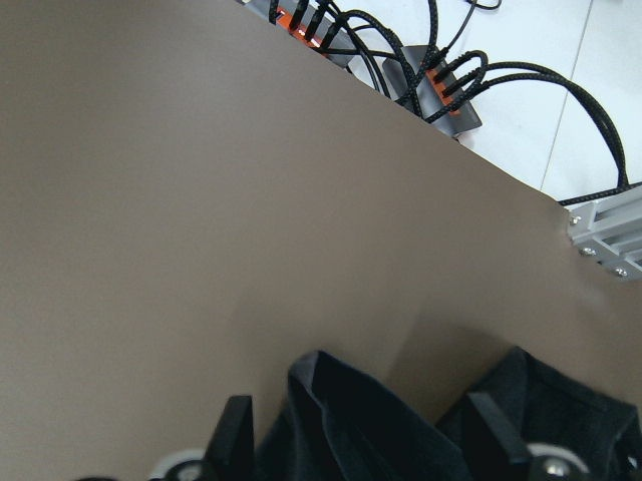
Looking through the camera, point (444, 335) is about 31.2 centimetres away.
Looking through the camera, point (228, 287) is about 27.4 centimetres away.
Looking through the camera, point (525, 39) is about 52.7 centimetres away.
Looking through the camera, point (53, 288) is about 24.2 centimetres away.
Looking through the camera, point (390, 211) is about 32.6 centimetres away.
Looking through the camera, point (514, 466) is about 11.4 centimetres away.
